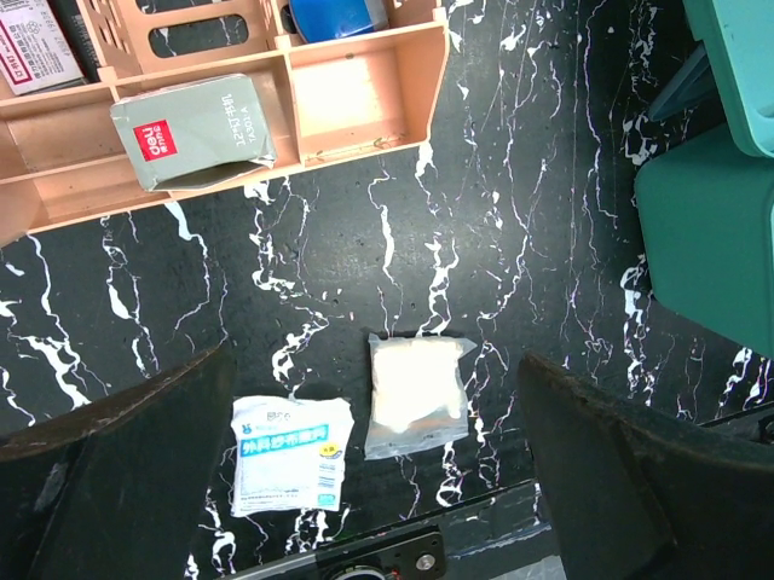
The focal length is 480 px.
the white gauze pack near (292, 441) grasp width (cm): 9
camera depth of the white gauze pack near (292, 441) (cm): 38
